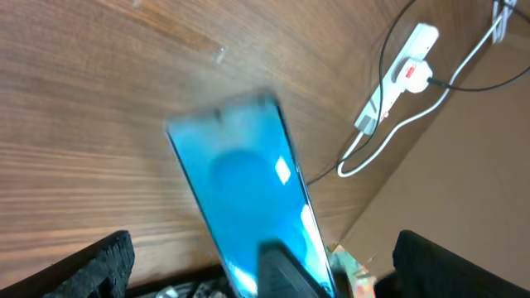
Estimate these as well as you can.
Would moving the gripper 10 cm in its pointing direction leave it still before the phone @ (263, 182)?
no
